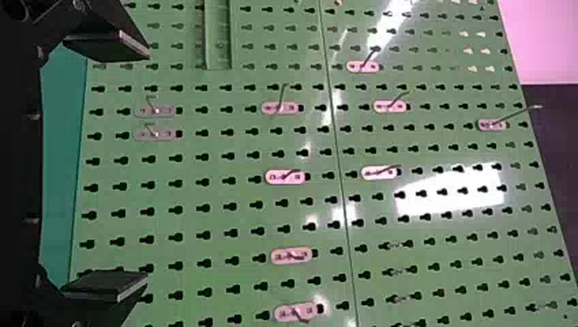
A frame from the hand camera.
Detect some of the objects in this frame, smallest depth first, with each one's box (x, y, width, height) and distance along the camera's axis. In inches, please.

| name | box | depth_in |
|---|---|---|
| pink pegboard hook | [274, 302, 44, 21] | 21.4 |
| pink pegboard hook | [271, 247, 43, 17] | 21.8 |
| pink pegboard hook | [266, 169, 39, 16] | 22.8 |
| green metal pegboard | [71, 0, 507, 327] | 23.0 |
| pink pegboard hook | [262, 102, 38, 14] | 24.1 |
| pink pegboard hook | [361, 165, 40, 15] | 24.4 |
| pink pegboard hook | [374, 91, 35, 22] | 26.1 |
| pink pegboard hook | [346, 60, 34, 14] | 26.6 |
| pink pegboard hook | [477, 120, 31, 12] | 26.9 |

